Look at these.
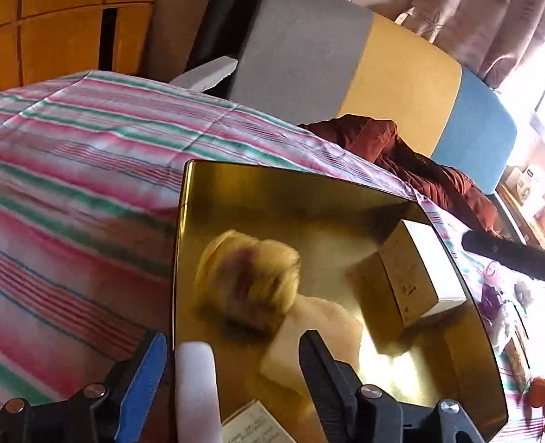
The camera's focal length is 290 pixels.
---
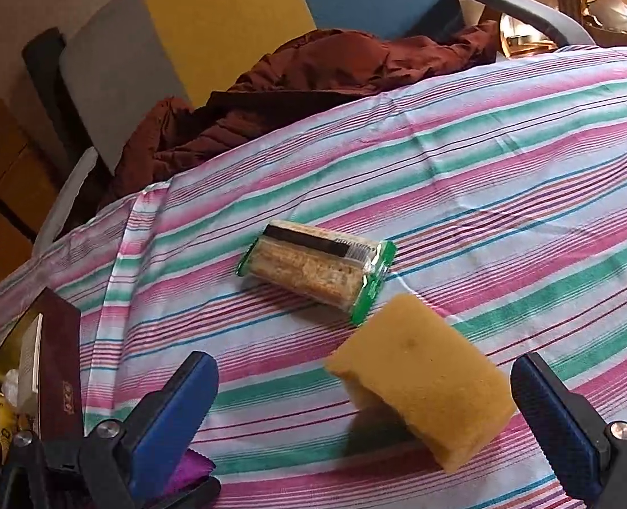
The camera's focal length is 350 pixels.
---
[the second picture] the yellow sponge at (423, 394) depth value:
12.1 cm
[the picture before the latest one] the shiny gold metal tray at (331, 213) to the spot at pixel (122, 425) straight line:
28.4 cm
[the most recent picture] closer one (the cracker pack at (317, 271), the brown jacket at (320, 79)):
The cracker pack
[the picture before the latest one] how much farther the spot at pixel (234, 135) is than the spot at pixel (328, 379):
31.1 cm
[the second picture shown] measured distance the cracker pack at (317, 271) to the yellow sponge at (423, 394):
11.7 cm
